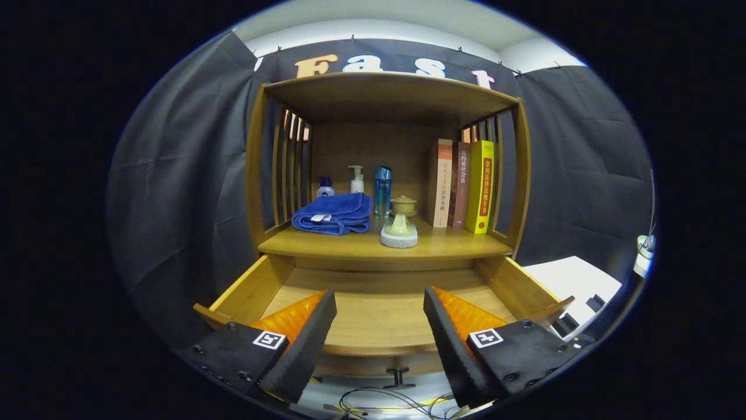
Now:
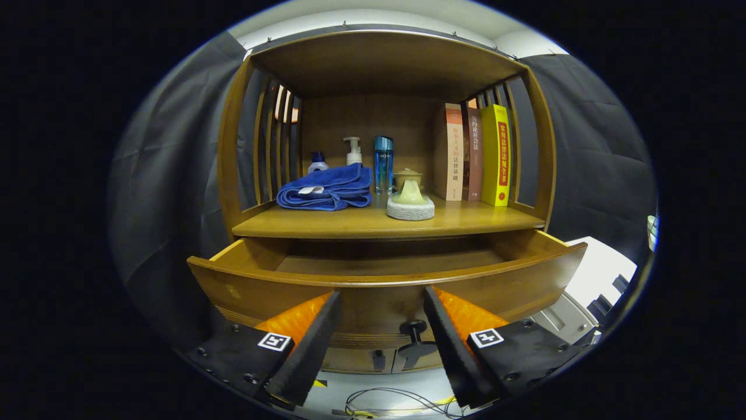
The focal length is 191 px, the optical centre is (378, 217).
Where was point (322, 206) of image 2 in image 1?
[329, 231]
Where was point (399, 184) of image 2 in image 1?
[394, 211]
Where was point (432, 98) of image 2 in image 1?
[430, 127]
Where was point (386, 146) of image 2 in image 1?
[385, 176]
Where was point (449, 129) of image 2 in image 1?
[440, 164]
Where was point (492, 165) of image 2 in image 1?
[475, 198]
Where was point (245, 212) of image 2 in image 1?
[267, 232]
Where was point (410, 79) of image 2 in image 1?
[410, 112]
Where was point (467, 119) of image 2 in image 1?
[457, 154]
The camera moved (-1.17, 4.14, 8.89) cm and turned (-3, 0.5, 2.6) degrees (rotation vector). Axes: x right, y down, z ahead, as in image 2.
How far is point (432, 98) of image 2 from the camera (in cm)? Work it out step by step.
In image 1: (430, 127)
Lens distortion: too large to triangulate
Estimated depth ≈ 49.8 cm
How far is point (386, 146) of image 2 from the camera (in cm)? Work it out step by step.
In image 1: (385, 176)
Lens distortion: too large to triangulate
Estimated depth ≈ 48.3 cm
